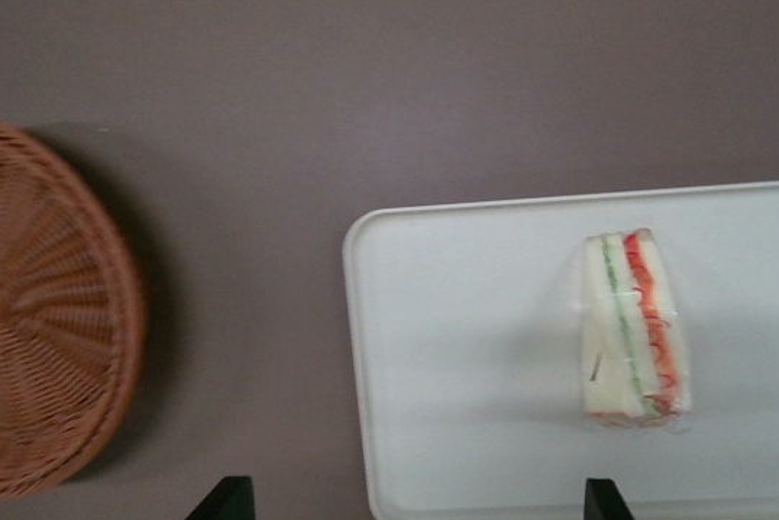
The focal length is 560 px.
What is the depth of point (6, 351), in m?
0.453
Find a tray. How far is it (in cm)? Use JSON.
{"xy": [462, 370], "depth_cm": 44.3}
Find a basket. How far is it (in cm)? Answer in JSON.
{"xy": [64, 312], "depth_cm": 44.4}
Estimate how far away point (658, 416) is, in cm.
35.7
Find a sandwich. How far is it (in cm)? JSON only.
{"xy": [636, 329], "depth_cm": 37.6}
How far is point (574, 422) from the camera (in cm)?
44.4
